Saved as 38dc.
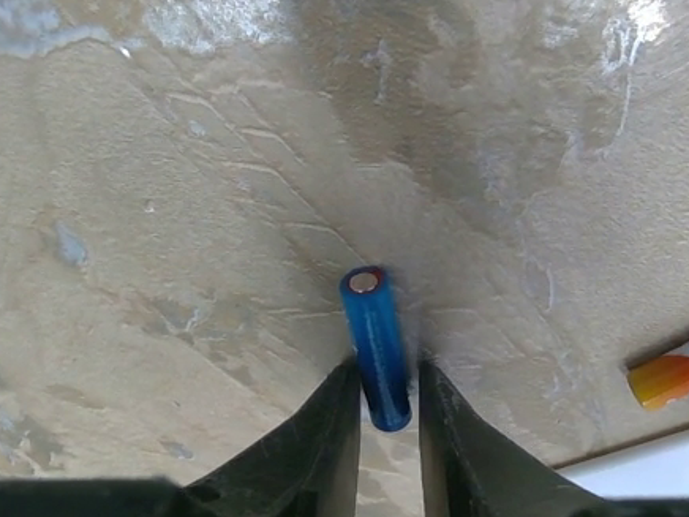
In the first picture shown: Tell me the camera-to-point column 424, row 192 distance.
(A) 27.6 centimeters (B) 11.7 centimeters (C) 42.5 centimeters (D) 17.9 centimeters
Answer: B
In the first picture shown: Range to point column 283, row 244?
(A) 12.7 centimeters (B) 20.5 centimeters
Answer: A
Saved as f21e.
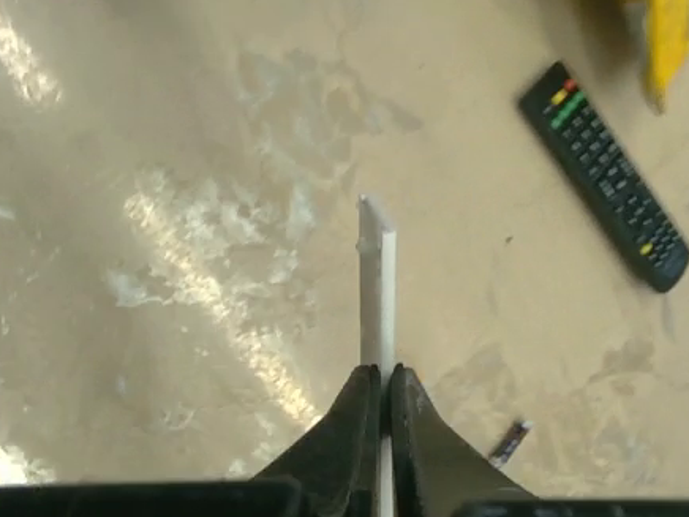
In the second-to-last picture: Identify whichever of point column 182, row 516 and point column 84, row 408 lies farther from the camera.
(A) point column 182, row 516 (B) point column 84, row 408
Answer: B
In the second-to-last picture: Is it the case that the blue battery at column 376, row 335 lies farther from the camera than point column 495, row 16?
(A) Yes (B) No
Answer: A
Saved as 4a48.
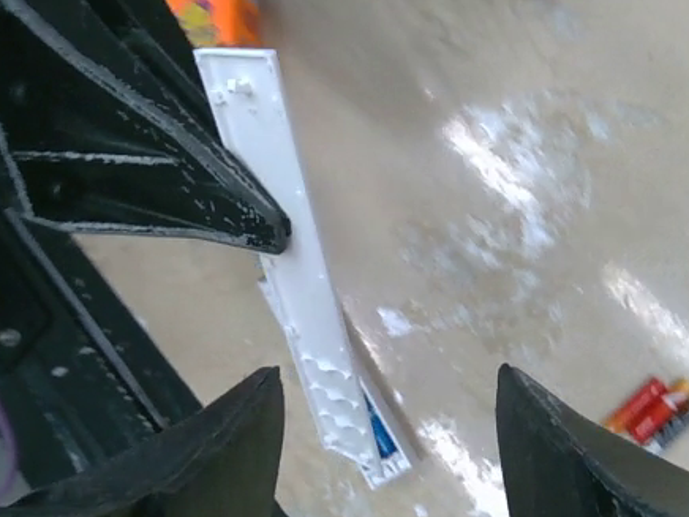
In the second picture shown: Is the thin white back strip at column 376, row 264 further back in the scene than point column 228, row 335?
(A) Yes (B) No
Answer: B
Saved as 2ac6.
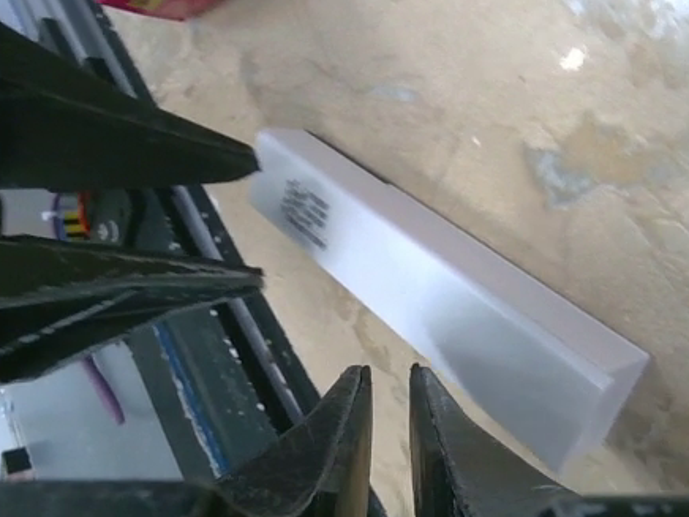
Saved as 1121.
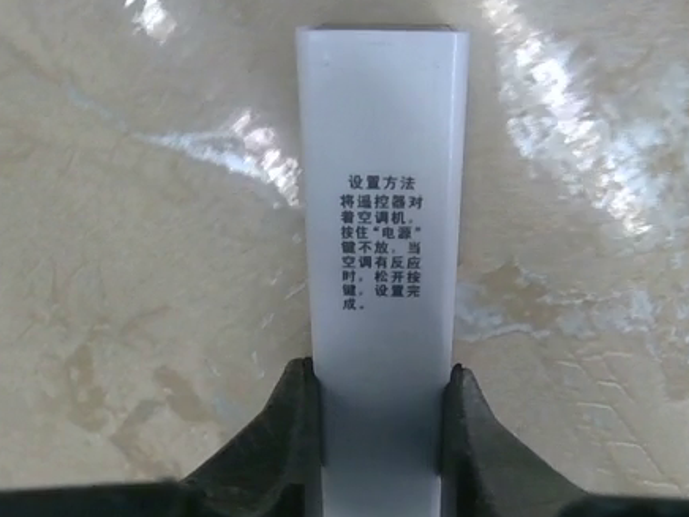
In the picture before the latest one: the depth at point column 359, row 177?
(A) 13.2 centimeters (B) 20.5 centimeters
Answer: B
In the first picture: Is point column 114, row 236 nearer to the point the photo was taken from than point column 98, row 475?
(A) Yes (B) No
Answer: A
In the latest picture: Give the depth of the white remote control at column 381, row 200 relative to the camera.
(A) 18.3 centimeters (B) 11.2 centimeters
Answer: B
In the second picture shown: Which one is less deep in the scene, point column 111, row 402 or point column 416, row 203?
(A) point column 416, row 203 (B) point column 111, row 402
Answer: B
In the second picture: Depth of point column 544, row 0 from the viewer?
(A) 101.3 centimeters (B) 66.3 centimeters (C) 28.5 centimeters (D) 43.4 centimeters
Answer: D
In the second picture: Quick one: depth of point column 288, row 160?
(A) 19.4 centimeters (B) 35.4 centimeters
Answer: B
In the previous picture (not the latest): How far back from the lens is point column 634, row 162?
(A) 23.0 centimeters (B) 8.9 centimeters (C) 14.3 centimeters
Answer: C
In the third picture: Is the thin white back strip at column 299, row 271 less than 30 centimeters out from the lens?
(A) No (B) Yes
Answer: B
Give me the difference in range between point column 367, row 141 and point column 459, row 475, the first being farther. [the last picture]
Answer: 2.0 centimeters
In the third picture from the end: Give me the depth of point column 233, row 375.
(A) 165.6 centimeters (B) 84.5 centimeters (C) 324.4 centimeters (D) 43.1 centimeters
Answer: D
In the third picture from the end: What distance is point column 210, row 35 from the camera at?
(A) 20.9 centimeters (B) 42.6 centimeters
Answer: B
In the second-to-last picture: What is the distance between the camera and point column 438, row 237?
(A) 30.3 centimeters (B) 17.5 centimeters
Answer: B
